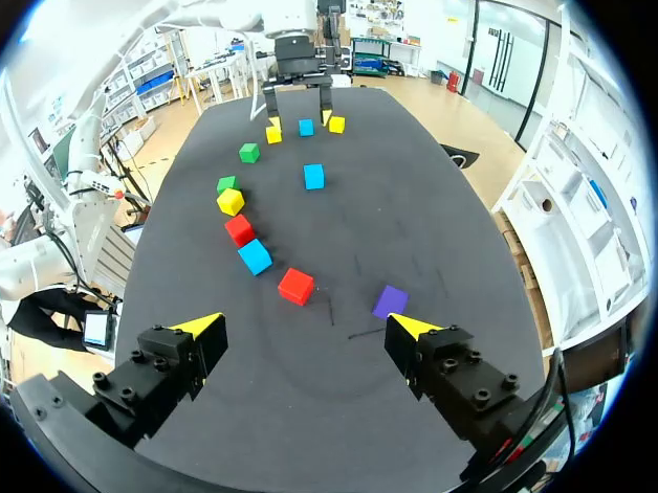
how far is it the point at 162,311 to the point at 430,153
Give it in inches. Leave out the unit. 23.7
Find which of the point at 162,311 and the point at 163,253 lies farther from the camera. point at 163,253
What's the camera's distance to the point at 443,73 (inches)? Leave out the unit. 120.1
ok so the point at 269,204 and the point at 330,422, which one is further away from the camera in this shot point at 269,204
